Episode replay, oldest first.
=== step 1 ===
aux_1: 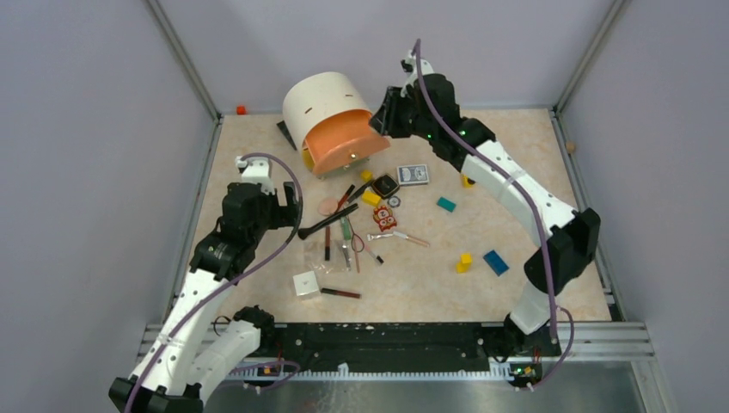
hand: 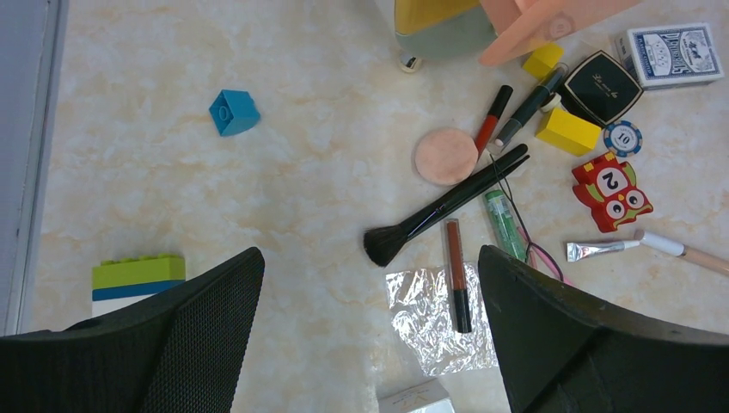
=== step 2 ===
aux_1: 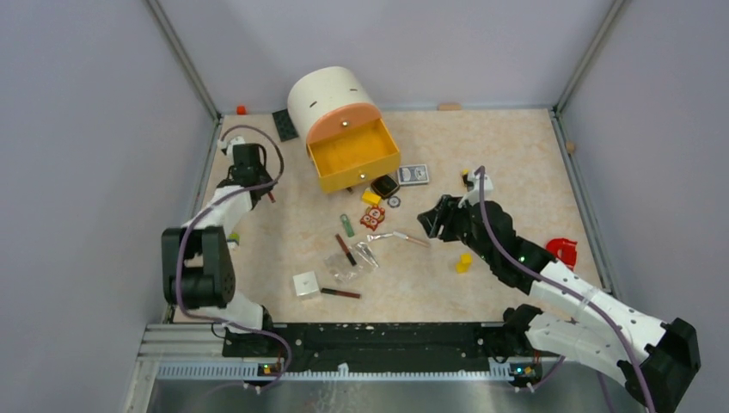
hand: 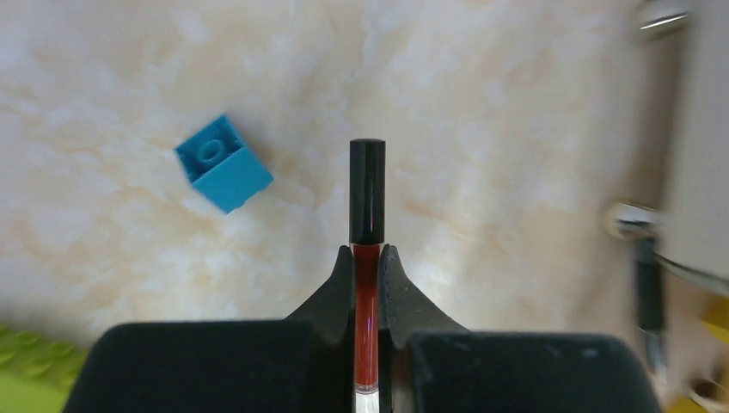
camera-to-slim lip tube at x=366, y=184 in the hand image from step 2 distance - 12 cm
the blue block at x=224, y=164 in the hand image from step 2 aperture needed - 3 cm
